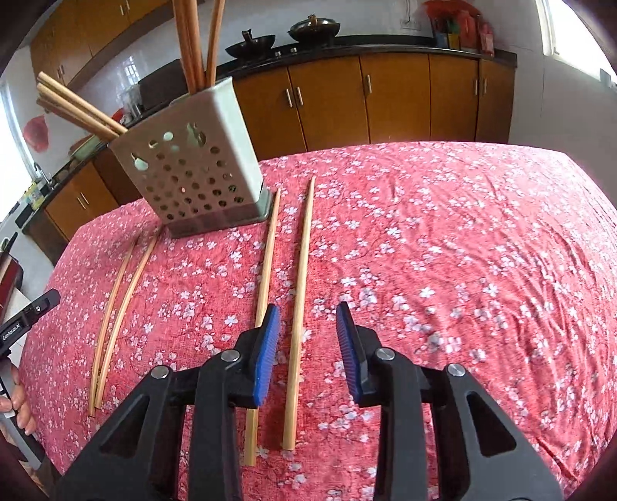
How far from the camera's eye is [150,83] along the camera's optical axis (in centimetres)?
120.3

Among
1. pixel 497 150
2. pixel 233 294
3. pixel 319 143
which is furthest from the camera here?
pixel 319 143

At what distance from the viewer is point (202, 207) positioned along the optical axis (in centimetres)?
22.8

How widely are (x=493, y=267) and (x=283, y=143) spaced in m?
1.33

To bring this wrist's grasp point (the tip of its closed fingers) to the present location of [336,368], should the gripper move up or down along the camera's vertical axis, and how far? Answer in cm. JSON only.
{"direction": "down", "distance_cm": 3.6}

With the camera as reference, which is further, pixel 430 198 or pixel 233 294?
pixel 430 198

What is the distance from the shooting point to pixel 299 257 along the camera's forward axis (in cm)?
19.6

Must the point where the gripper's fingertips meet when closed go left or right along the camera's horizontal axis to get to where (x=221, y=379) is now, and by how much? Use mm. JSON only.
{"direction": "left", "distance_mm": 29}

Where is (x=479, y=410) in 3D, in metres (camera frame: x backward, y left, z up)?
(-0.046, -0.053, -0.049)

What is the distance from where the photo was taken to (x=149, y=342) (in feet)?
0.54

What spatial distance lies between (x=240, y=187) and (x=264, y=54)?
141.0 centimetres

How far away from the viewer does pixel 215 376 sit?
65 millimetres

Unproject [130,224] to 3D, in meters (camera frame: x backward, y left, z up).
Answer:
(-0.321, 0.301, 0.045)

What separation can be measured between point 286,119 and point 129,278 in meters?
1.22

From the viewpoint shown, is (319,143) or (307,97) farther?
(319,143)

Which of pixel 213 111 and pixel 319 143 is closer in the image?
pixel 213 111

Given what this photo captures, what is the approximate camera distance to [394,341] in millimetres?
137

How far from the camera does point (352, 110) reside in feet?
3.77

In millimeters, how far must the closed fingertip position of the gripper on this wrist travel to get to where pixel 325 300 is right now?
40

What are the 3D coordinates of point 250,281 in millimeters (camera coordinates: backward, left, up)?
(-193, 47, -26)

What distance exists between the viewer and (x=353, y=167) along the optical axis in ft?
0.93

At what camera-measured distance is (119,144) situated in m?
0.15

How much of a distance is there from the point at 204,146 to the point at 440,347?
0.765 feet

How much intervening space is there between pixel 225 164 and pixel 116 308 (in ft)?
0.67

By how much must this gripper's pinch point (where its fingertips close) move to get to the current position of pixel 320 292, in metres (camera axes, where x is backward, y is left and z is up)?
(-0.044, -0.008, 0.006)

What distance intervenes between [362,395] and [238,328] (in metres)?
0.12

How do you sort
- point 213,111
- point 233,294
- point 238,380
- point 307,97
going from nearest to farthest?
point 238,380 → point 213,111 → point 233,294 → point 307,97
